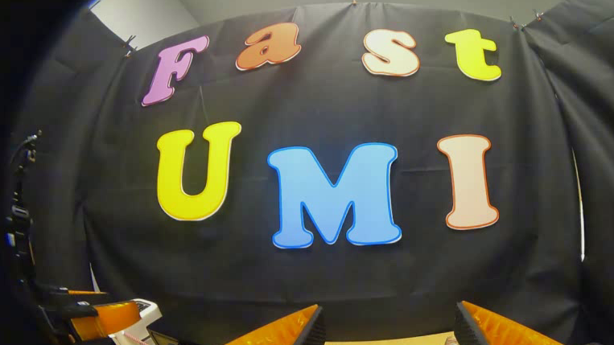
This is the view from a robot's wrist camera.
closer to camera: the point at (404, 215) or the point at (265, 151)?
the point at (404, 215)
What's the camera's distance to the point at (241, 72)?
approx. 77.2 cm
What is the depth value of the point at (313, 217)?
approx. 63.6 cm
